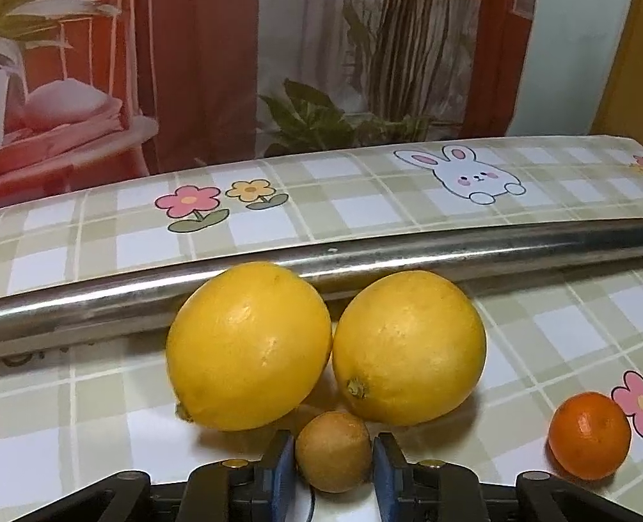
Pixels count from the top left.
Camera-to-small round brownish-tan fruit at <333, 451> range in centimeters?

About 14.2 centimetres.

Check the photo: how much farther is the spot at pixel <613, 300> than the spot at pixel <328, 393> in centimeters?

About 6.1 centimetres.

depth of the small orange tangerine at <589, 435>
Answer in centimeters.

About 15.1 centimetres.

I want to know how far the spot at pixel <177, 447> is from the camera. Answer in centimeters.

About 16.3 centimetres.

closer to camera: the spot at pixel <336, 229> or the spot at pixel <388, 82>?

The spot at pixel <336, 229>.

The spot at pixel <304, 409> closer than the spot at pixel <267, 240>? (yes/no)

Yes.

